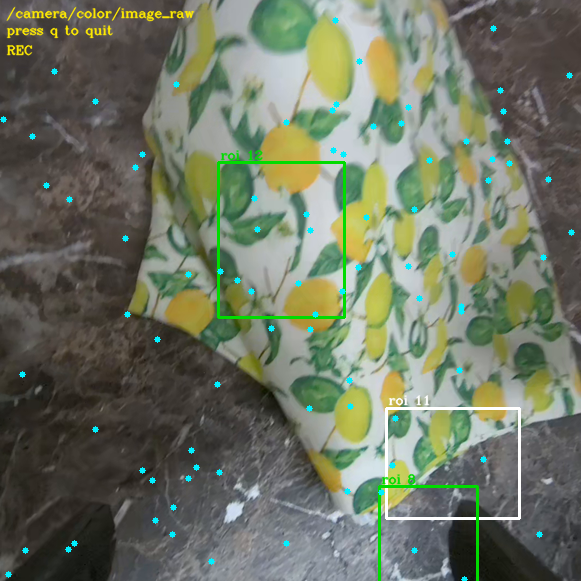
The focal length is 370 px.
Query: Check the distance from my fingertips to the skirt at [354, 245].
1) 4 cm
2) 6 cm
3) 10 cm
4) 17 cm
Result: 3)
